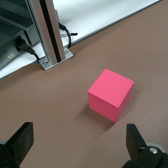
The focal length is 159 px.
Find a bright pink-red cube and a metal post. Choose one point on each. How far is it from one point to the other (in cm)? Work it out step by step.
Bright pink-red cube: at (111, 93), depth ~ 26.5 cm
Metal post: at (41, 16), depth ~ 28.9 cm
Gap in the image plane ~ 18.5 cm
Depth gap = 28.9 - 26.5 = 2.4 cm
Distance = sqrt(gap in the image plane**2 + depth gap**2) = sqrt(18.5**2 + 2.4**2) = 18.7 cm
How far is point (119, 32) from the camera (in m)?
0.462
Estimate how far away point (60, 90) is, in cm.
34.5
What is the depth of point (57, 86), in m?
0.353
